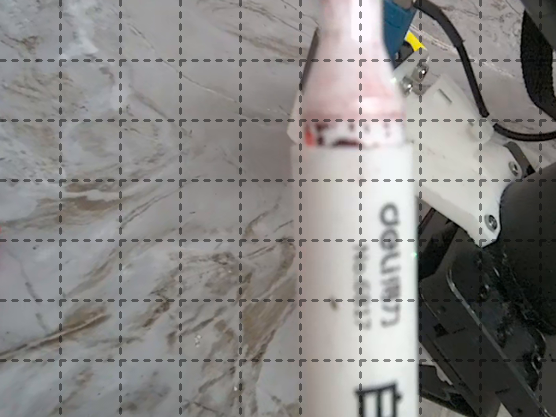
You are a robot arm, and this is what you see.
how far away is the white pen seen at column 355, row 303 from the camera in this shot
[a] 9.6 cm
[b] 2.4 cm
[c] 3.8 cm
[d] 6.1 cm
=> [d]
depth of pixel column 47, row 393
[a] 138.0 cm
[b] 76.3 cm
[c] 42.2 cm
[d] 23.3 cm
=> [d]
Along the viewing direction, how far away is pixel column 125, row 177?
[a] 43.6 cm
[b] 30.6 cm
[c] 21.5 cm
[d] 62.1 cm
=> [b]
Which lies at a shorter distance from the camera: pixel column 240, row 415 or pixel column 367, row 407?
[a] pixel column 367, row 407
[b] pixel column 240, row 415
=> [a]
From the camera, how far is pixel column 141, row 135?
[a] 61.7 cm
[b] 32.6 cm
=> [b]
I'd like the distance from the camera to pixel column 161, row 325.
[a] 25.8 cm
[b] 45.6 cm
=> [a]
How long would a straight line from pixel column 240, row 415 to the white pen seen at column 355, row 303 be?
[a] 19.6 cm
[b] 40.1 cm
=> [a]
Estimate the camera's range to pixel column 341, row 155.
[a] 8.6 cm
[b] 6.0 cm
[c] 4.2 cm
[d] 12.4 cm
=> [b]
